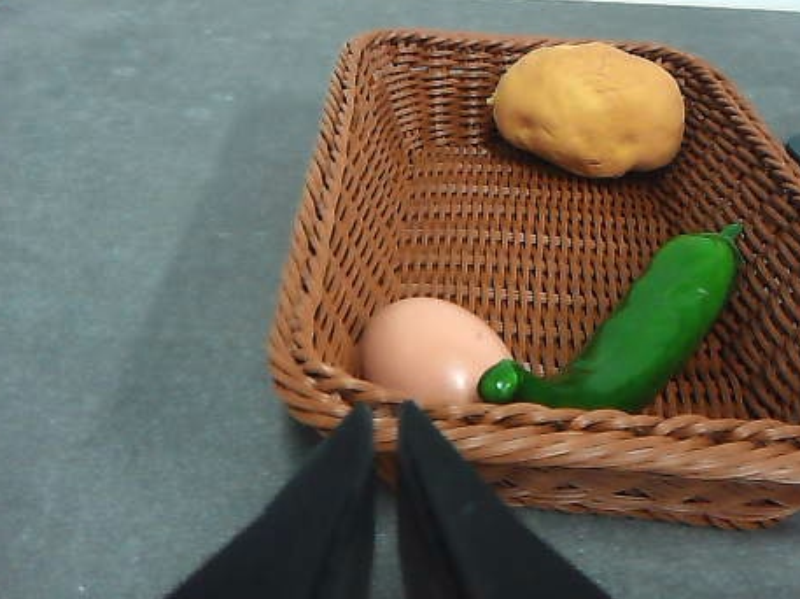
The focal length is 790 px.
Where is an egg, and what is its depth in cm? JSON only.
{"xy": [429, 349], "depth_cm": 24.1}
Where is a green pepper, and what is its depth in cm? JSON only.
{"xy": [650, 335], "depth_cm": 26.9}
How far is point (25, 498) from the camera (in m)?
0.242
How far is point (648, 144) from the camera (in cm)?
38.0
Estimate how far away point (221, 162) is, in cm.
42.4
